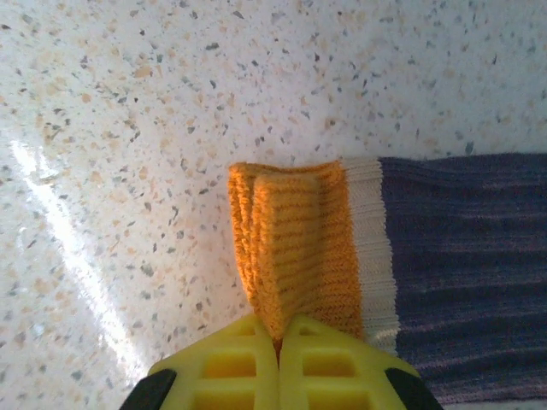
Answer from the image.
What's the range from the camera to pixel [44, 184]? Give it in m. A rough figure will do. 0.11 m
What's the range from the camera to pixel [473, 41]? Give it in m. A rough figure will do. 0.12 m
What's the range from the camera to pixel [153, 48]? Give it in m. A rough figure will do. 0.11 m
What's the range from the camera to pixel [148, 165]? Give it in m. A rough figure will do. 0.11 m
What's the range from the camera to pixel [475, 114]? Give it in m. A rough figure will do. 0.12 m
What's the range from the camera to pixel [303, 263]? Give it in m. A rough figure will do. 0.09 m
